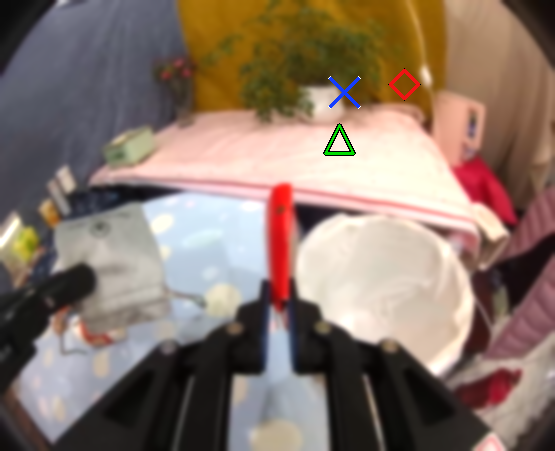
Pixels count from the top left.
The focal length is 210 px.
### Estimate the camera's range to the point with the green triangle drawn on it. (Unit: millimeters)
538 millimeters.

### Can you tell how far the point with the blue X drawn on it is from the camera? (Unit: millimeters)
733 millimeters.

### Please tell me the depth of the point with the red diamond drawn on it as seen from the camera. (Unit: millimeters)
583 millimeters.

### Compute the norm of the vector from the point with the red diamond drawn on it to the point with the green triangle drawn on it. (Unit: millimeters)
468 millimeters.

